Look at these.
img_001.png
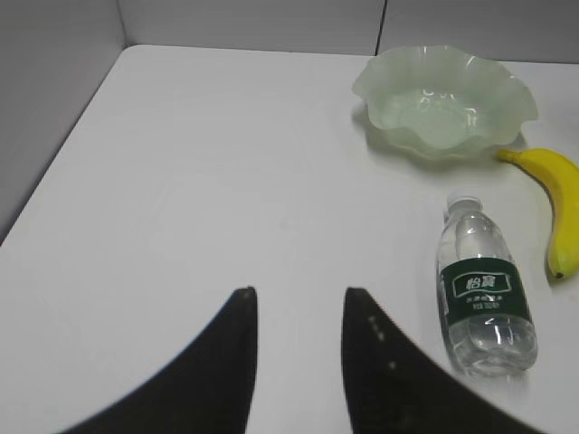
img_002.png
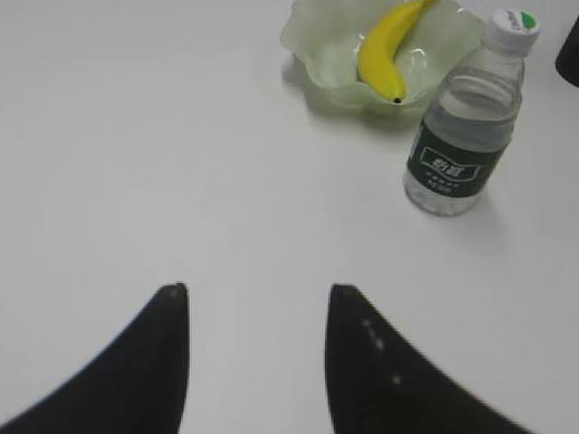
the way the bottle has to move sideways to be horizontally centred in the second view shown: left.
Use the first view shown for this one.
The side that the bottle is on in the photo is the right.
